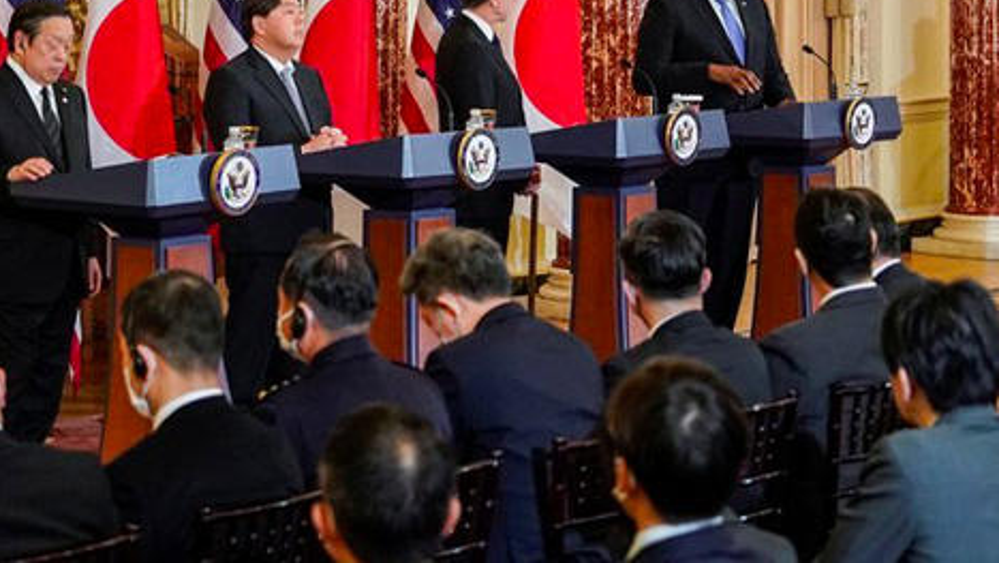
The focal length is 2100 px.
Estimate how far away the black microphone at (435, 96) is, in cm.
706.2
